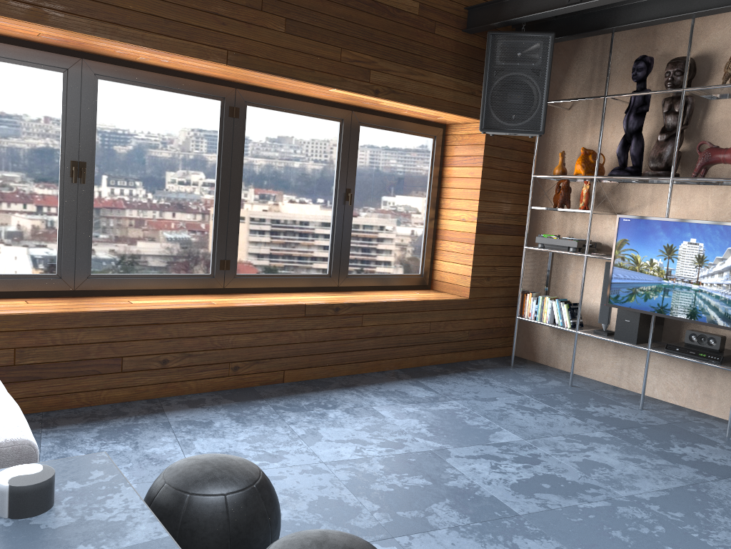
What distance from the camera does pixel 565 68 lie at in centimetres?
523

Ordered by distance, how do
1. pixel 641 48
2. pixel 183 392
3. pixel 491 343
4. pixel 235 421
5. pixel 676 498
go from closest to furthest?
pixel 676 498
pixel 235 421
pixel 183 392
pixel 641 48
pixel 491 343

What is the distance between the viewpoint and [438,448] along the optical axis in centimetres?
329

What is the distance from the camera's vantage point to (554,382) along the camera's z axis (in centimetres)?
484

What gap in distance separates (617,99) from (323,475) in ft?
12.1

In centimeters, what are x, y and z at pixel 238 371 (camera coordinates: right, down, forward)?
(-80, 62, 400)

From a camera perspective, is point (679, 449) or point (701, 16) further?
point (701, 16)

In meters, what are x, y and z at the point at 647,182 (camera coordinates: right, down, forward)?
(2.07, -0.66, 4.65)

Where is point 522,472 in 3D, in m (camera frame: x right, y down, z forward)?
(0.76, 0.97, 3.08)

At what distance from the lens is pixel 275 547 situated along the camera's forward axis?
4.68 ft

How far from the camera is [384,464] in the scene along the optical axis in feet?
9.95

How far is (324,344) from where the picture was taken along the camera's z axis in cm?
438

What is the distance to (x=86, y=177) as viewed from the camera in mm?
3724

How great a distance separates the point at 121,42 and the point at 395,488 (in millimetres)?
2635

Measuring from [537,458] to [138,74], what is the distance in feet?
10.4

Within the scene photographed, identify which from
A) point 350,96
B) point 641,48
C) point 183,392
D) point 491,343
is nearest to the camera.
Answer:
point 183,392

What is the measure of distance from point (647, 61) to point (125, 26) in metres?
3.45

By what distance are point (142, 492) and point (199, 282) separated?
74.6 inches

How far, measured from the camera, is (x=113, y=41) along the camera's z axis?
130 inches

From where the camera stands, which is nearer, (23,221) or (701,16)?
(23,221)

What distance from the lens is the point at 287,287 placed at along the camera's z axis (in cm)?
466

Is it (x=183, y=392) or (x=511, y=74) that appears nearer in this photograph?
(x=183, y=392)

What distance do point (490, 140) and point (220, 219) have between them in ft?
7.40
